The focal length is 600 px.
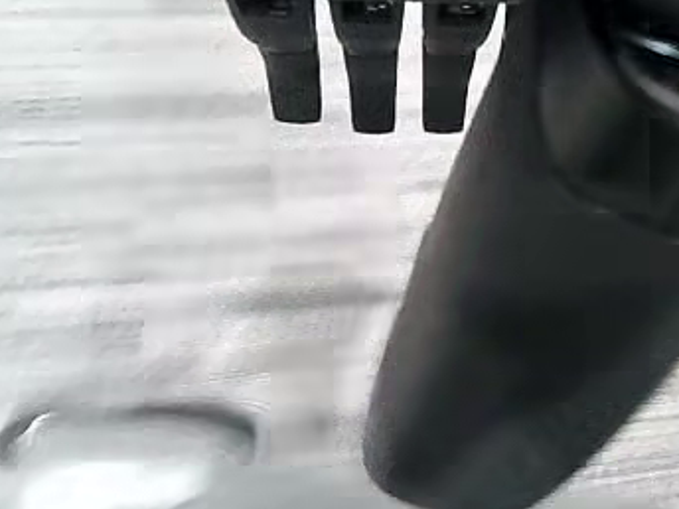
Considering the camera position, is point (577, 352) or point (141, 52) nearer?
point (577, 352)

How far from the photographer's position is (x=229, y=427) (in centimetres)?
54.5

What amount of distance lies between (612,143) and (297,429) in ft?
1.718

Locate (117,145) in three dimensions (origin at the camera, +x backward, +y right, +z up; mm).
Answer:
(-566, -196, 100)

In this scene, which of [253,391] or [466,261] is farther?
[253,391]

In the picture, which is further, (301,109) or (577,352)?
(301,109)

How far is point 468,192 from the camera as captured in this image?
72 mm

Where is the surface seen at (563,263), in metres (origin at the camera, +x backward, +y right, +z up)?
(-0.065, 0.025, -0.001)

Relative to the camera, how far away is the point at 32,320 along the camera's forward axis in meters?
0.554

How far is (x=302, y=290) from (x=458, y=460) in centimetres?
45.8

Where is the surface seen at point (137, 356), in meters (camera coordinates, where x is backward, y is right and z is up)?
(-0.551, -0.169, -0.085)

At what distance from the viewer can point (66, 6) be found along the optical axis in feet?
1.884

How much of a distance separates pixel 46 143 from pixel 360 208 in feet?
0.922

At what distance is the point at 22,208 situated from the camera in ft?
1.847

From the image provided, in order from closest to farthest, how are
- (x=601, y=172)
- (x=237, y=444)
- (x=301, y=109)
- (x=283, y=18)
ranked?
(x=601, y=172), (x=283, y=18), (x=301, y=109), (x=237, y=444)

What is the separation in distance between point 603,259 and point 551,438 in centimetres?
4.0

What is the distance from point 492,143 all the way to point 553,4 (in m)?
0.017

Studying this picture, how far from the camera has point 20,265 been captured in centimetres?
55.9

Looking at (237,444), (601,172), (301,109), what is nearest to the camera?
(601,172)

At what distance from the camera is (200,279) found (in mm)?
556

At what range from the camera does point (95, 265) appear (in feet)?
1.831

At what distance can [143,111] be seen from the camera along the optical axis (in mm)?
568

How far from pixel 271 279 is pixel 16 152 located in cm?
24.6
